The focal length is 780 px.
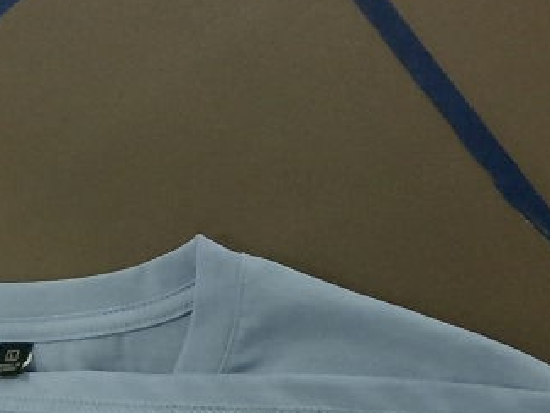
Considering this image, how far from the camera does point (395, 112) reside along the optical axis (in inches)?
11.75

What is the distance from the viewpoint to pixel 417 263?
0.948ft

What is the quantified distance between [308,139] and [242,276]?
5.8 centimetres

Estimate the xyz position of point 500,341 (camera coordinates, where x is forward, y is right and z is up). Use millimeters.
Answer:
(280, 78, -47)

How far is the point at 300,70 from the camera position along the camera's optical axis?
307 mm

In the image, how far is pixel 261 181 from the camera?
30.4cm

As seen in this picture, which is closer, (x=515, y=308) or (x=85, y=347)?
(x=515, y=308)

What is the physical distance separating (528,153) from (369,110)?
57 millimetres

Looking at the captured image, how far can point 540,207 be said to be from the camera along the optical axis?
28.4 centimetres

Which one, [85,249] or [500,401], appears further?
[85,249]

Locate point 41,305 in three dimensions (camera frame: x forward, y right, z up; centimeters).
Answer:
(31.1, -9.5, -4.0)

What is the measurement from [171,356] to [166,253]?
1.61 inches

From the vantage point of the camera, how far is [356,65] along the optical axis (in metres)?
0.30

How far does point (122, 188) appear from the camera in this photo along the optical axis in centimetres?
31.3

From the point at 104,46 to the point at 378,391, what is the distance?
17.6 cm

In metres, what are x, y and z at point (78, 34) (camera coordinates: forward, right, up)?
(0.326, -0.082, 0.072)

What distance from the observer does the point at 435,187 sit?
29.2 cm

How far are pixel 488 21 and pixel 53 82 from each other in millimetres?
171

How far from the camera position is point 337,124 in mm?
302

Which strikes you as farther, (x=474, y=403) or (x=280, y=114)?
(x=280, y=114)

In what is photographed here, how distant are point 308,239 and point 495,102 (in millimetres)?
81
